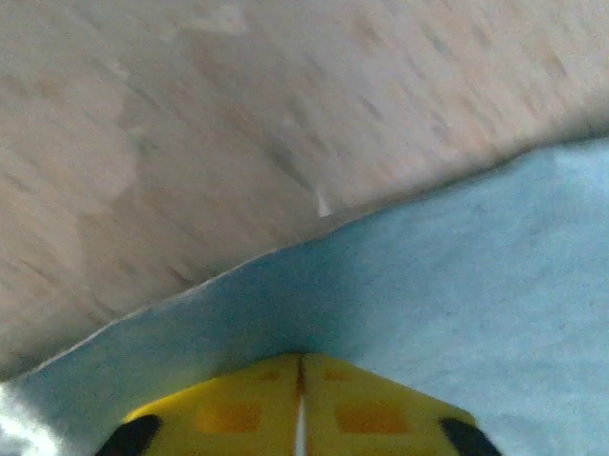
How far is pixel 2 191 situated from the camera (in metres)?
0.070

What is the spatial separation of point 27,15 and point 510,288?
112 millimetres

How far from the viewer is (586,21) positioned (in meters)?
0.084

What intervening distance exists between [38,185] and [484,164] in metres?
0.088

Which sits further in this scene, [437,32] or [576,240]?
[576,240]

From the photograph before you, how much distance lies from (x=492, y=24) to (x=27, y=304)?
10.5cm

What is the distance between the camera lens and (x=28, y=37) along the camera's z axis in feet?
0.210

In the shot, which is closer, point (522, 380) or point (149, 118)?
point (149, 118)

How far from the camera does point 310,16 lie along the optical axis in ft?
0.238

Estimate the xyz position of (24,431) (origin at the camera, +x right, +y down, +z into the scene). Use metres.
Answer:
(-0.057, 0.042, 0.082)

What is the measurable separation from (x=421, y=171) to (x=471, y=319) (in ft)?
0.132

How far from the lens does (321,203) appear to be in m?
0.083

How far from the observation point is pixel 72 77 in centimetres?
6.7

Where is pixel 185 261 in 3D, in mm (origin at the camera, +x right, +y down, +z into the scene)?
(-23, 7, 81)

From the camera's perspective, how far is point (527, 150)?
3.55 inches

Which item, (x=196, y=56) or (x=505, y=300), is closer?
(x=196, y=56)

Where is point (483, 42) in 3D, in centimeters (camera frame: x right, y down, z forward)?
(3.5, -3.7, 8.1)

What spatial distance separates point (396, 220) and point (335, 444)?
4.7cm

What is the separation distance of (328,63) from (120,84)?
3.7cm

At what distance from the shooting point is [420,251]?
91mm

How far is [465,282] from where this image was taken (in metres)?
0.097
